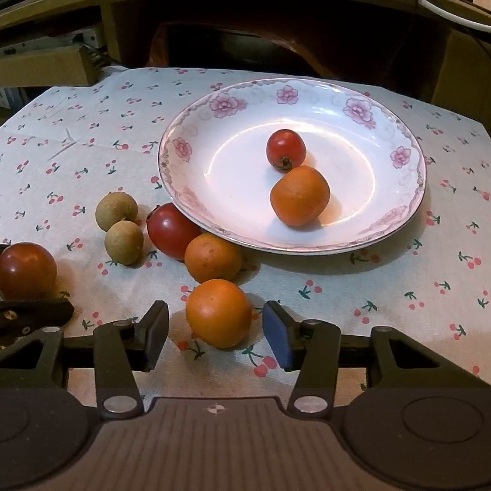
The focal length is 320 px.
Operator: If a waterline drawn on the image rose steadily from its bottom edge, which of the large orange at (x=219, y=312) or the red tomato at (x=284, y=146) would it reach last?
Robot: The red tomato
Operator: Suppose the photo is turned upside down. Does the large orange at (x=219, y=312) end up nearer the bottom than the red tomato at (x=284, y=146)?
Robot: No
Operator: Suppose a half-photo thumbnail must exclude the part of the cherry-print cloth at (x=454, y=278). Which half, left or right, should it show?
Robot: Left
